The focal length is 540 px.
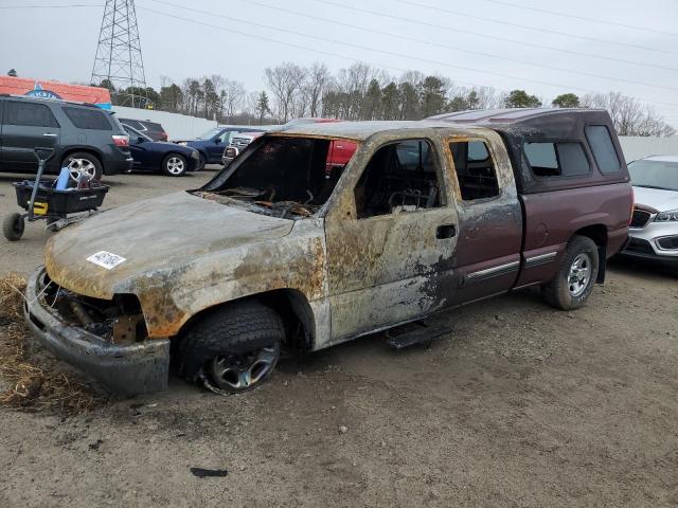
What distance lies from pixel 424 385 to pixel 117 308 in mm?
2082

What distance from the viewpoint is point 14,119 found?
34.6ft

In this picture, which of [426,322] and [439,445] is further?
[426,322]

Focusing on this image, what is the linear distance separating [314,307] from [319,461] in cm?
94

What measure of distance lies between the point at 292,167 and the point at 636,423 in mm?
3169

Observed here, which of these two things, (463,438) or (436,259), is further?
(436,259)

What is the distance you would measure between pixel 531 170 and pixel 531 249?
0.67 metres

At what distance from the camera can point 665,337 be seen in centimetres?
502

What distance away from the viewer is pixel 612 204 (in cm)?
530

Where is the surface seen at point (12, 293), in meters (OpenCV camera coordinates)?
(-2.67, 0.32, 4.43)

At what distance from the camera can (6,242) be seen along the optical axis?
21.9 ft

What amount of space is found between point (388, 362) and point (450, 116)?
2.83m

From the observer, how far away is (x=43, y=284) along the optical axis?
3.56m

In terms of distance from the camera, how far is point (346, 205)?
3551mm

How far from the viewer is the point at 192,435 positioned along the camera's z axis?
117 inches

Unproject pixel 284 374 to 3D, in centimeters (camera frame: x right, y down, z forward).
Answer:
(-38, 84, 376)

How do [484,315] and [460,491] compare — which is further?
[484,315]

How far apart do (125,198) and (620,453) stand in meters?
9.76

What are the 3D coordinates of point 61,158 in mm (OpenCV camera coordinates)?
(-5441, -1883, 10633)

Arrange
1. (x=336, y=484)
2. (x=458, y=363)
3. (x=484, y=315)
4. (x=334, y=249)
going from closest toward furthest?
(x=336, y=484)
(x=334, y=249)
(x=458, y=363)
(x=484, y=315)

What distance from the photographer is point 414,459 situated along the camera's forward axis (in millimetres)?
2904

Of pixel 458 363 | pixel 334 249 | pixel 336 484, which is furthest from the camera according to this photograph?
pixel 458 363

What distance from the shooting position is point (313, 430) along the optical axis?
3131 mm
